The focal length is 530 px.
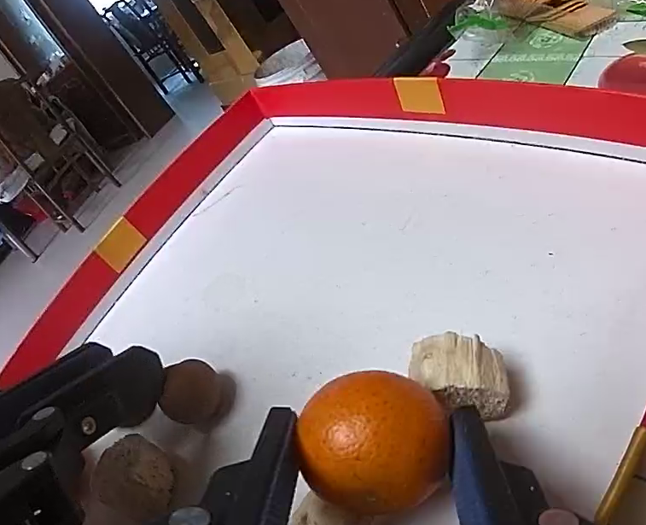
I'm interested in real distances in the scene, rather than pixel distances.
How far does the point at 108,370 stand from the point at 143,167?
320.4cm

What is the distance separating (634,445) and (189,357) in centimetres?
17.2

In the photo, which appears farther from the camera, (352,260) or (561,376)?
(352,260)

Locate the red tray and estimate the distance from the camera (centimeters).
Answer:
(554, 105), 17.9 centimeters

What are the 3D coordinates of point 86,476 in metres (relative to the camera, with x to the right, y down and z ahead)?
(-0.102, 0.088, 0.194)

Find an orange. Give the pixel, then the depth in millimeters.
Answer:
(372, 442), 101 millimeters

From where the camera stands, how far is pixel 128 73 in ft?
11.018

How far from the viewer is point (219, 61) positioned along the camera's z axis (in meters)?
2.143

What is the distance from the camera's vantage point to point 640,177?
16.0 centimetres

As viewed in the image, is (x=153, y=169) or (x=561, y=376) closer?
(x=561, y=376)

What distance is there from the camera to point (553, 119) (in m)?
0.184

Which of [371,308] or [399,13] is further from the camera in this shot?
[399,13]

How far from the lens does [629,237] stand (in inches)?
5.81

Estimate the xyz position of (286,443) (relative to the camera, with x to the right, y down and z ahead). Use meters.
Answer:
(-0.008, 0.037, 0.103)

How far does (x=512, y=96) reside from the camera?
19.1 cm

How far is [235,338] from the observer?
8.09 inches

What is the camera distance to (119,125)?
3.617 m

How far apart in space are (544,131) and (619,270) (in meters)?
0.073

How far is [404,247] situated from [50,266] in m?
3.137
